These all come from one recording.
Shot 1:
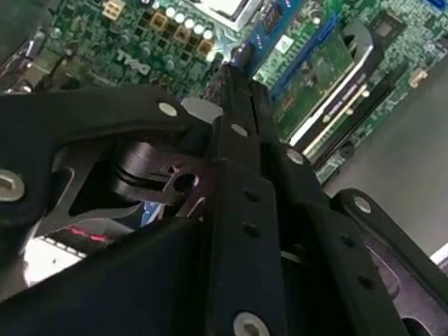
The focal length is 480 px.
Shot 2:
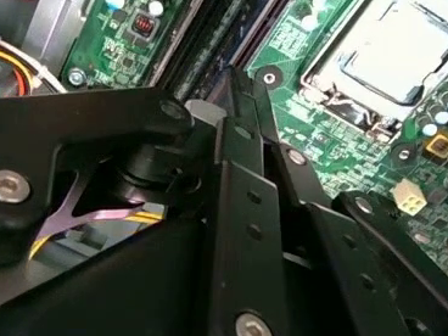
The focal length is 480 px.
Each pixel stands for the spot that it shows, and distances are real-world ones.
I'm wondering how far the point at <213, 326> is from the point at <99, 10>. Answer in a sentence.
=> I get 16.4 centimeters.
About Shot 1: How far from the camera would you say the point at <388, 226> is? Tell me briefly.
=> Approximately 12.3 centimeters.
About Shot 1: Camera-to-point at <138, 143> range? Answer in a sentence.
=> Its depth is about 11.0 centimeters.
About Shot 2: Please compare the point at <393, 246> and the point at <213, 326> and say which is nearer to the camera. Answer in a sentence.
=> The point at <213, 326> is the nearer one.
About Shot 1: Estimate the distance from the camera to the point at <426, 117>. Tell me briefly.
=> About 32.8 centimeters from the camera.
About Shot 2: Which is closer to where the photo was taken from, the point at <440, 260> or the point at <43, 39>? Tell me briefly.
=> Should be the point at <43, 39>.
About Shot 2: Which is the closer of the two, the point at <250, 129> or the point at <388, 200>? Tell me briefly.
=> The point at <250, 129>, I think.
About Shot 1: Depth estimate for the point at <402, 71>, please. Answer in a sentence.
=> It's about 33.1 centimeters away.
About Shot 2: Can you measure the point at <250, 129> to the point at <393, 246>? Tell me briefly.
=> About 4.6 centimeters.
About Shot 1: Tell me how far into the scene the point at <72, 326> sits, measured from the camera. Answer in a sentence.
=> The camera is 6.3 centimeters from the point at <72, 326>.
